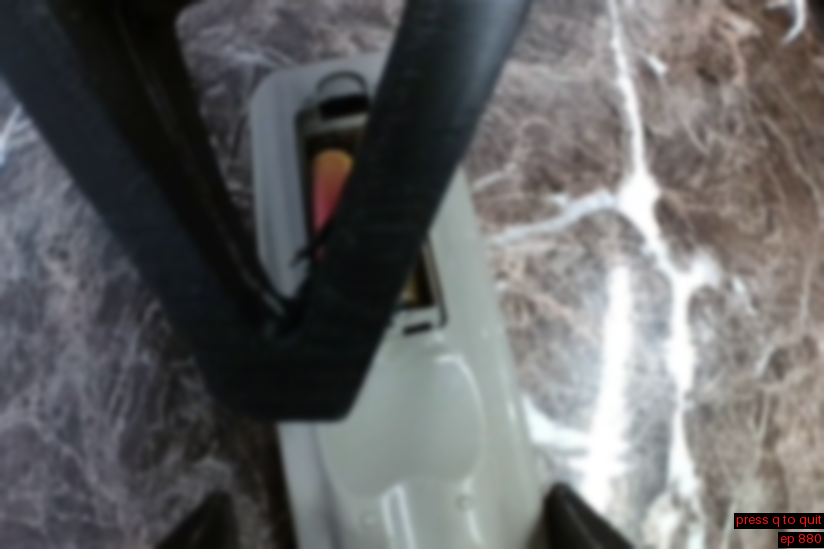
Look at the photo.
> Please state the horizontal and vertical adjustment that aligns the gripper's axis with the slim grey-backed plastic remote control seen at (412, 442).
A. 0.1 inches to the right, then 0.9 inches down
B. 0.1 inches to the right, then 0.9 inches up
B
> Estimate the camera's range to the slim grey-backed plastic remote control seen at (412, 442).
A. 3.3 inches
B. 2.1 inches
A
